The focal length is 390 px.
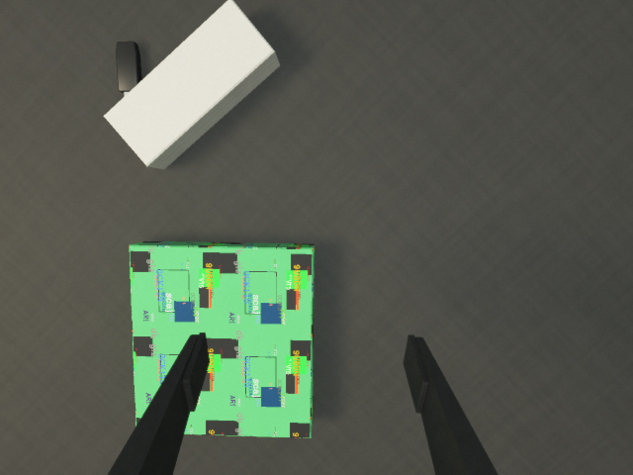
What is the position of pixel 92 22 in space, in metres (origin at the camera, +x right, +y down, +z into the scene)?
(-0.134, -0.128, 0.232)

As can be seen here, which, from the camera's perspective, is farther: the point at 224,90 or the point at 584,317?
the point at 584,317

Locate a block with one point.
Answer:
[194,87]

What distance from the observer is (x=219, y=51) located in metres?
0.207

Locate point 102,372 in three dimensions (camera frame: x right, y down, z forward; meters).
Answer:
(-0.140, 0.088, 0.254)

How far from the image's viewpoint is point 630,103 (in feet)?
0.742

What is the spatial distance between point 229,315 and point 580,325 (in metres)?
0.214

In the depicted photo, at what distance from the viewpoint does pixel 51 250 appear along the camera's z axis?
24.7cm

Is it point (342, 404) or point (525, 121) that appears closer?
point (525, 121)

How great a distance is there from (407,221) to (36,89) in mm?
241

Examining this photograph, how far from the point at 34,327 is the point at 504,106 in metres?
0.325

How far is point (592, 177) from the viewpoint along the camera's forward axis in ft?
0.758

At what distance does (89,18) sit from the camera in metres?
0.231

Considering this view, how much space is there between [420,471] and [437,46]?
0.266 m

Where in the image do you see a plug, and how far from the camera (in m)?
[128, 65], 0.227 m

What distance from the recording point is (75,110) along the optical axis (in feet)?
0.778

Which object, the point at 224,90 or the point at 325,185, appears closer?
the point at 224,90

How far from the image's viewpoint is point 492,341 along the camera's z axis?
0.243m

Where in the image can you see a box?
(239,327)

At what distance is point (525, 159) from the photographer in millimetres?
231
